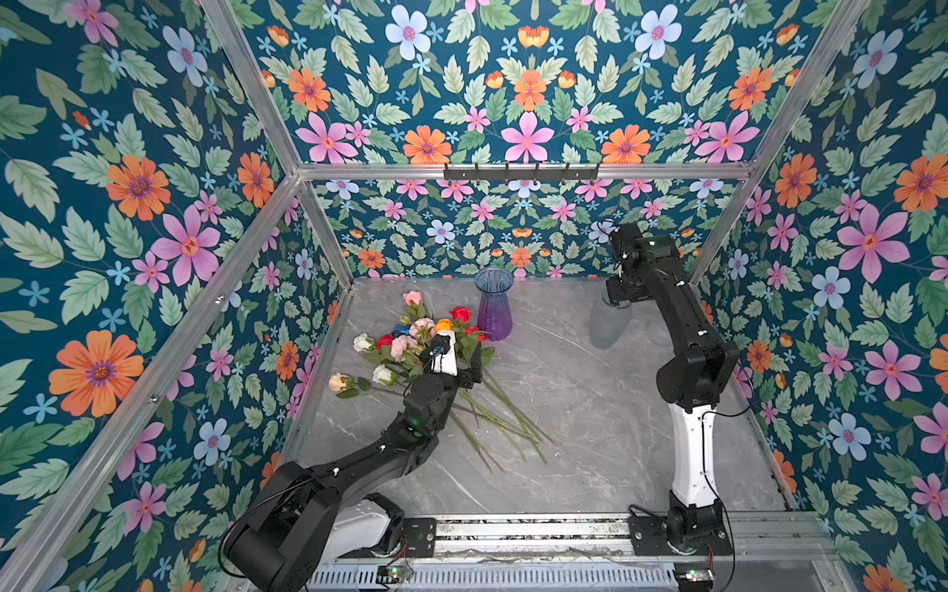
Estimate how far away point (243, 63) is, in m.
0.75
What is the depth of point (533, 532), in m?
0.77
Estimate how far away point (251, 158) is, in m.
0.81
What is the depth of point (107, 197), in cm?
52.1
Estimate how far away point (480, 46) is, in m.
0.74
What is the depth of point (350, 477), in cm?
49.1
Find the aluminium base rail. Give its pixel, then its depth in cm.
(523, 553), 73.5 cm
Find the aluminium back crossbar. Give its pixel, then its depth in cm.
(525, 173), 93.8 cm
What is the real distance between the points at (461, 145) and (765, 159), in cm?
76.2
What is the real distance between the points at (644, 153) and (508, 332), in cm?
59.5
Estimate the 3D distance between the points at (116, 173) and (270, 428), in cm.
59.7
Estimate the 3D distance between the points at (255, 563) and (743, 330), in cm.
116.4
